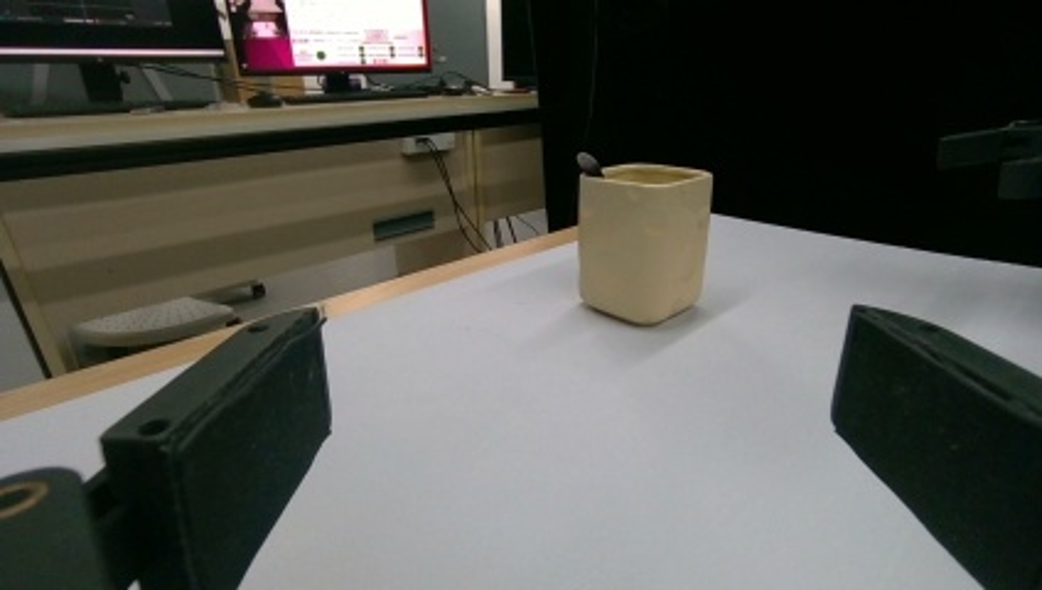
Query: Tell me the distance from the camera to the cup near (645, 202). Give it in cm. Answer in JSON.
Result: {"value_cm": 36.8}
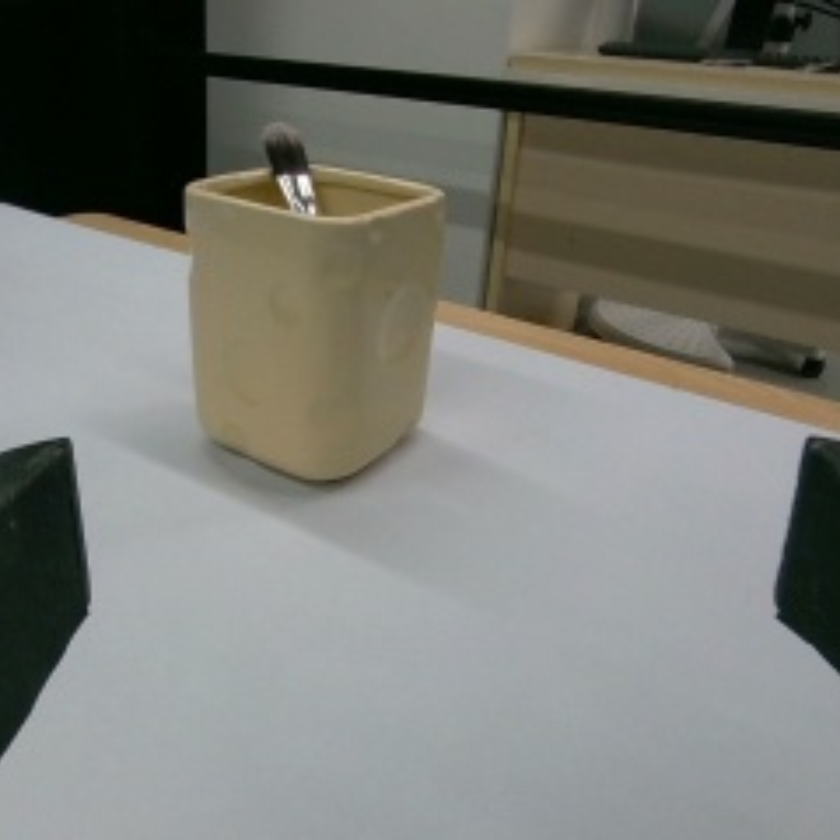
Query: Tell me the distance from the camera to the cup near (313, 288). Give it in cm. Answer in JSON.
Result: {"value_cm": 26.0}
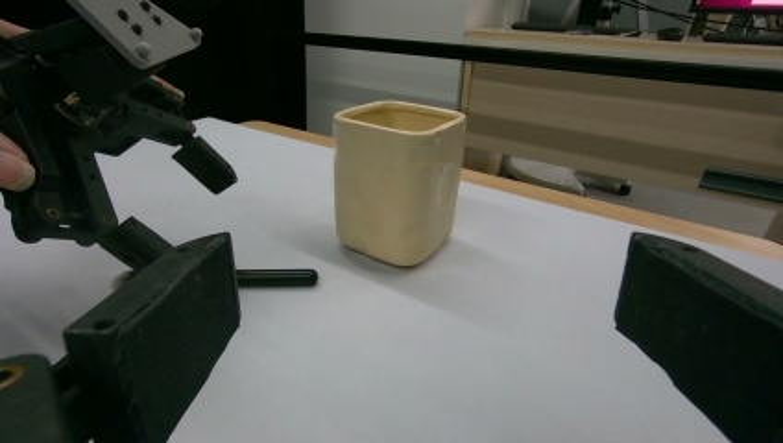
Query: Tell me the distance from the camera to the cup near (397, 137). Give it in cm. Answer in JSON.
Result: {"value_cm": 25.7}
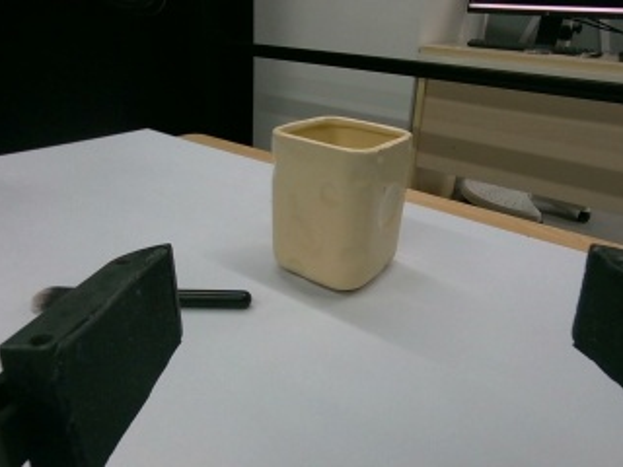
Query: Tell me the distance from the camera to the cup near (343, 170). Give it in cm. Answer in JSON.
Result: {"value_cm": 26.2}
